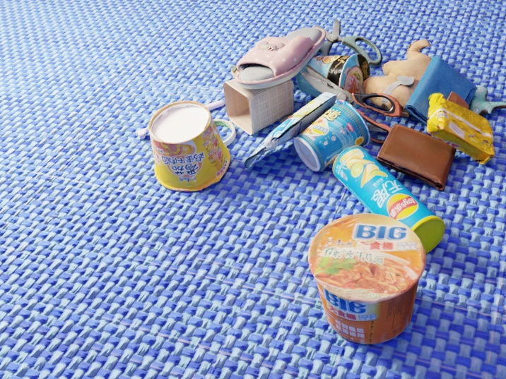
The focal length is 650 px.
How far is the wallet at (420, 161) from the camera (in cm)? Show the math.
Edges: (385, 139), (450, 169)
Actual size across the view ≈ 12.2 cm
Apparent size = √((450 − 385)² + (169 − 139)²) = 72 px
Depth = focal length × actual size ÷ apparent size = 650 × 12.2 ÷ 72 = 110.1 cm
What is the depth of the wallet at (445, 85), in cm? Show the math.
Edges: (457, 70), (421, 122)
Actual size across the view ≈ 11.7 cm
Apparent size = √((457 − 421)² + (122 − 70)²) = 63 px
Depth = focal length × actual size ÷ apparent size = 650 × 11.7 ÷ 63 = 120.7 cm
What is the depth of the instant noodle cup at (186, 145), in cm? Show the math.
Edges: (190, 100), (190, 191)
Actual size across the view ≈ 16.0 cm
Apparent size = 191 − 100 = 91 px
Depth = focal length × actual size ÷ apparent size = 650 × 16.0 ÷ 91 = 114.3 cm
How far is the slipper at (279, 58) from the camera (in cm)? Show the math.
Edges: (233, 71), (320, 48)
Actual size across the view ≈ 17.7 cm
Apparent size = √((320 − 233)² + (71 − 48)²) = 90 px
Depth = focal length × actual size ÷ apparent size = 650 × 17.7 ÷ 90 = 127.8 cm
